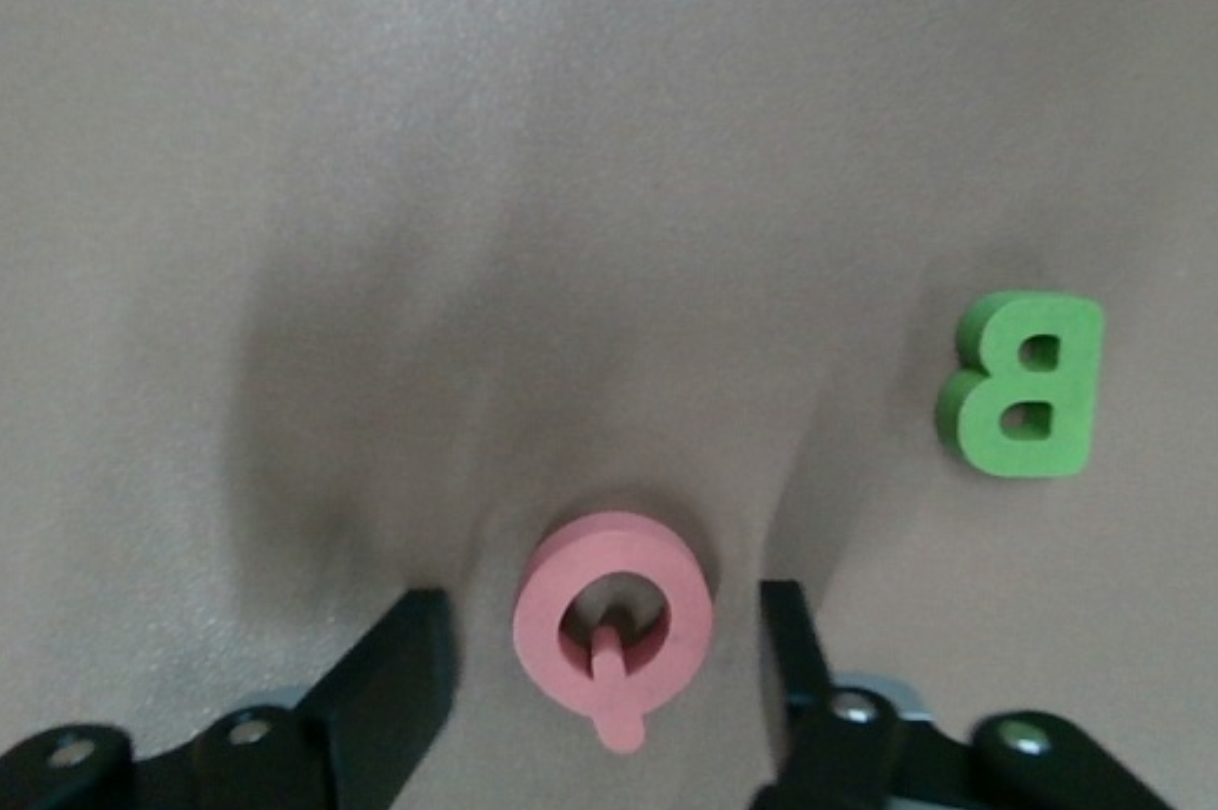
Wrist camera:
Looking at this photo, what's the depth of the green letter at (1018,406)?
approximately 0.159 metres
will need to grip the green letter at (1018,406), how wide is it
approximately 0.024 metres
